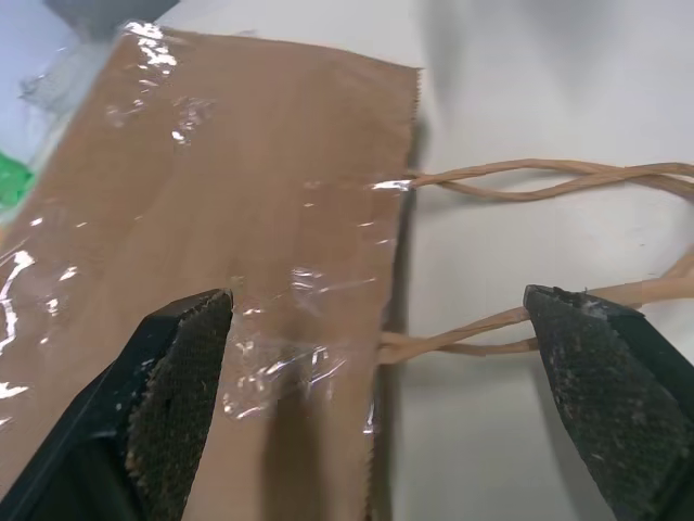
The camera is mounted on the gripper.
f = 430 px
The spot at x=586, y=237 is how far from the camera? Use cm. 13
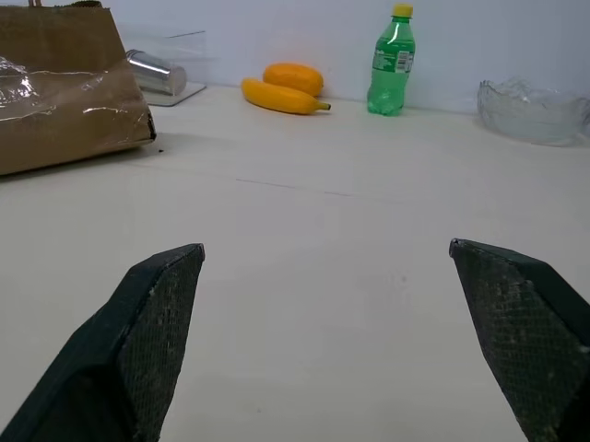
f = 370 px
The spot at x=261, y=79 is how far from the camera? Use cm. 69
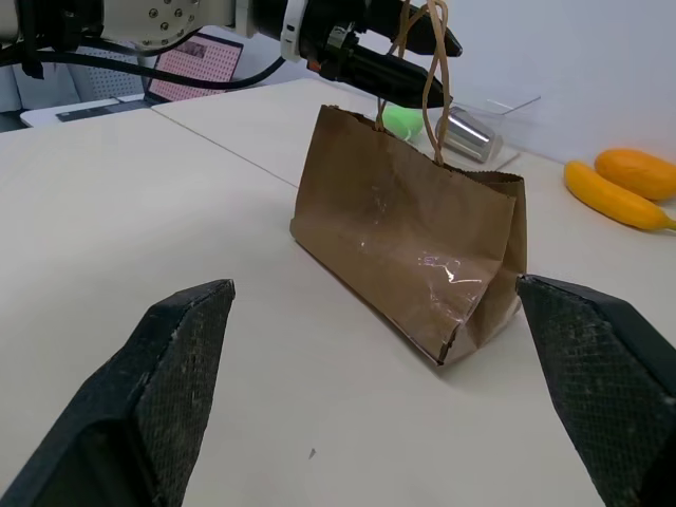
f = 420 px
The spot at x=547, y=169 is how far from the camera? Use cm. 65
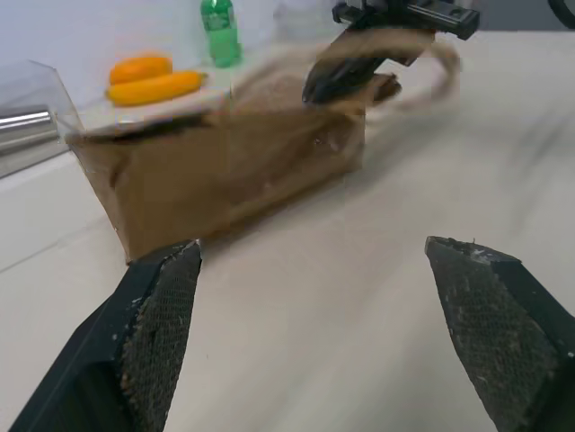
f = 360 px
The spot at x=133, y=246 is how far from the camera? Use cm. 22
